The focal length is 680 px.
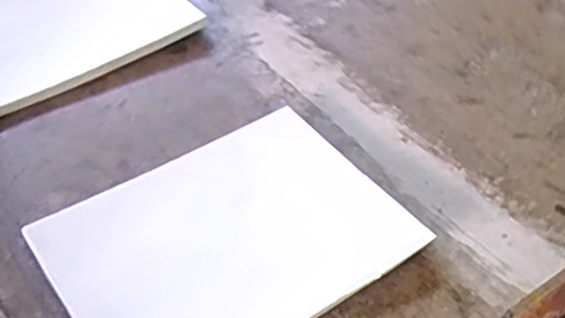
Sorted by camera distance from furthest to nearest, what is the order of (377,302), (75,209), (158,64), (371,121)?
1. (158,64)
2. (371,121)
3. (75,209)
4. (377,302)

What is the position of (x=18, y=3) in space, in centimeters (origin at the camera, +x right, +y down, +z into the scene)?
(-32.5, -19.3, 87.7)

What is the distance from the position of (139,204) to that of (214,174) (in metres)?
0.072

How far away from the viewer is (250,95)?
728 mm

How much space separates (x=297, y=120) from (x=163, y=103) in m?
0.146

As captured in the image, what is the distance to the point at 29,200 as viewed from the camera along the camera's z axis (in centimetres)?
64.4

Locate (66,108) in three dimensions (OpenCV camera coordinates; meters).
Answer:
(-0.227, -0.054, 0.744)

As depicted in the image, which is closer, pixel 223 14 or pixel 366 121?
pixel 366 121

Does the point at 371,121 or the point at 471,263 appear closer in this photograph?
the point at 471,263

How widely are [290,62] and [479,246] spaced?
0.314 metres

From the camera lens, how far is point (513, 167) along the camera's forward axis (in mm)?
621

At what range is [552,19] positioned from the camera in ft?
2.578

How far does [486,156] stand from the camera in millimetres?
635

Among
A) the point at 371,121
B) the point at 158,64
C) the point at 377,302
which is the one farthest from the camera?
the point at 158,64

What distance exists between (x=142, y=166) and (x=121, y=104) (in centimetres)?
10.1

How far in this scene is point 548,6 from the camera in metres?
0.802

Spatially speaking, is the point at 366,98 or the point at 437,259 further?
the point at 366,98

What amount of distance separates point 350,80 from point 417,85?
0.072 m

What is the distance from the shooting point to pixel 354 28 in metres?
0.808

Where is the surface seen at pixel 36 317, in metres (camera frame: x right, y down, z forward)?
(-0.194, 0.126, 0.558)

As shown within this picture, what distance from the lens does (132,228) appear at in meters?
0.598

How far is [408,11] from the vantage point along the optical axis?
82.2 cm

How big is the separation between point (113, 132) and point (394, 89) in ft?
0.960
